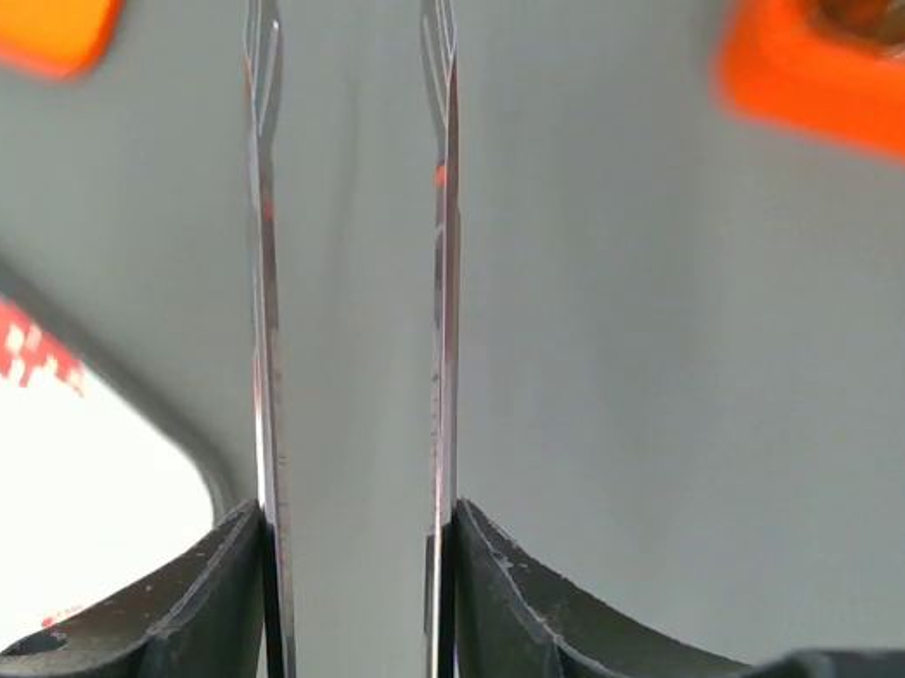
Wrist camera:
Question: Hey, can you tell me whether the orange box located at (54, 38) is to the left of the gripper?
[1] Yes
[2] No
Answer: 1

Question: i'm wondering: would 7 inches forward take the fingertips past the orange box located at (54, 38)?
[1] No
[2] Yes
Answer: 1

